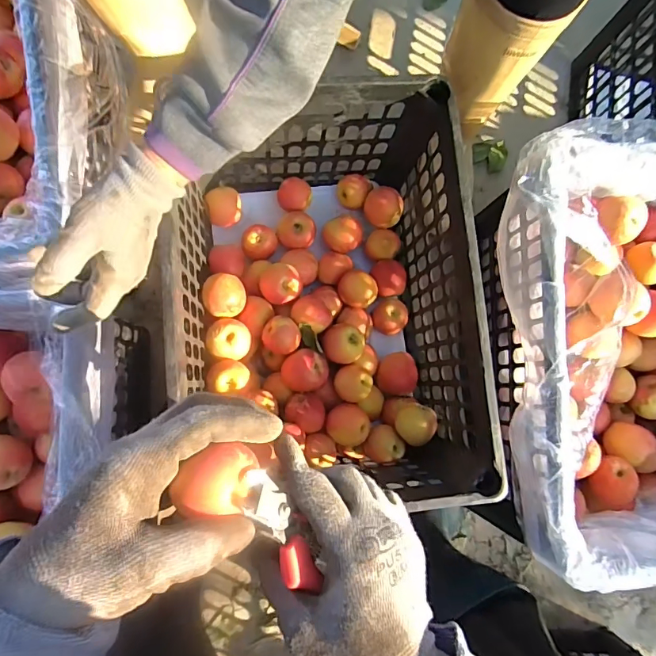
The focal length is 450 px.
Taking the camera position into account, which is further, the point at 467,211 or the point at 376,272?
the point at 376,272

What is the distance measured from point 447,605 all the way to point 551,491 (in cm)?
15.9

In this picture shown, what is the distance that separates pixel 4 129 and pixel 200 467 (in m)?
0.485

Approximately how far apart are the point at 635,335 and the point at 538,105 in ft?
1.530

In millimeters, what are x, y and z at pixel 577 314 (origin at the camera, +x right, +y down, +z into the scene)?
(325, -17, 582)

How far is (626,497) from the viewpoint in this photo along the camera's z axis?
56.1cm

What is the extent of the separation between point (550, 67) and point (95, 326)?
2.976 ft

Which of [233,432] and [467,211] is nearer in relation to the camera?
[233,432]

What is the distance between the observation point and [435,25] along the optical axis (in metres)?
0.799

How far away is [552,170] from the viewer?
515 millimetres

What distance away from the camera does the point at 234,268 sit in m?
0.660

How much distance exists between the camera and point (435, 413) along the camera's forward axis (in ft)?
2.021

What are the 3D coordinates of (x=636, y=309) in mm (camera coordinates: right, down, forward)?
(374, -23, 541)

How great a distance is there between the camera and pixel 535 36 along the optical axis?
454mm

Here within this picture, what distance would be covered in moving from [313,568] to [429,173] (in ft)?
1.571

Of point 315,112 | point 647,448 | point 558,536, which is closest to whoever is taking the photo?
point 558,536

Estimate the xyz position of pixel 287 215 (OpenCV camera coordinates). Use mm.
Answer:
(-61, -173, 684)

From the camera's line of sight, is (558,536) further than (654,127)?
No

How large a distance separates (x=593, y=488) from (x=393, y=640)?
472 mm

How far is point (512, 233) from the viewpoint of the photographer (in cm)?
59.9

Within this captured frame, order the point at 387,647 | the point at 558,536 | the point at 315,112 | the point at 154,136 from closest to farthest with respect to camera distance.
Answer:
the point at 387,647 < the point at 154,136 < the point at 558,536 < the point at 315,112

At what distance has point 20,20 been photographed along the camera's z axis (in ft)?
1.483

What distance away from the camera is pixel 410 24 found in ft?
2.566
